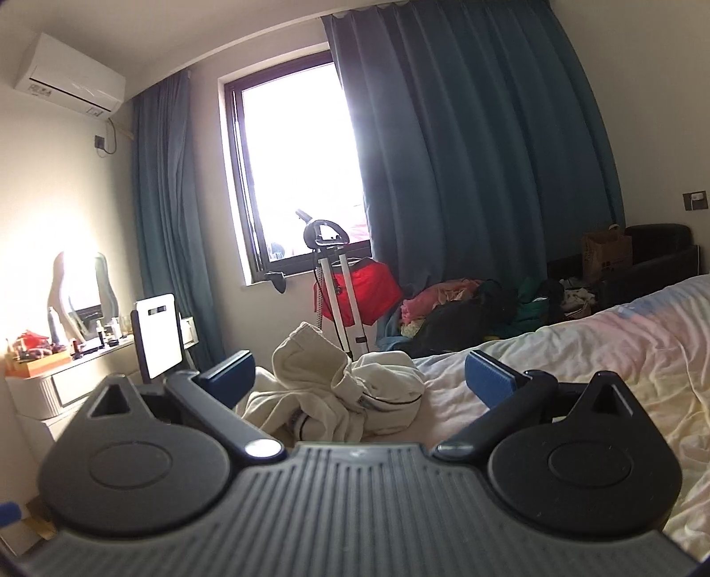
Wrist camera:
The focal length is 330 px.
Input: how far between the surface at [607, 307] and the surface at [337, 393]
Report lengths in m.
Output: Approx. 1.126 m
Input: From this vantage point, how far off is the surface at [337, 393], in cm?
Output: Approx. 49.8 cm
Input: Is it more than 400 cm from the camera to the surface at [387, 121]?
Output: No
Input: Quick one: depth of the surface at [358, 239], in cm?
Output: Approx. 190.5 cm
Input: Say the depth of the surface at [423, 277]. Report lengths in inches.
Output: Approx. 66.5 in
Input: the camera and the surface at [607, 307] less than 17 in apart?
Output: No
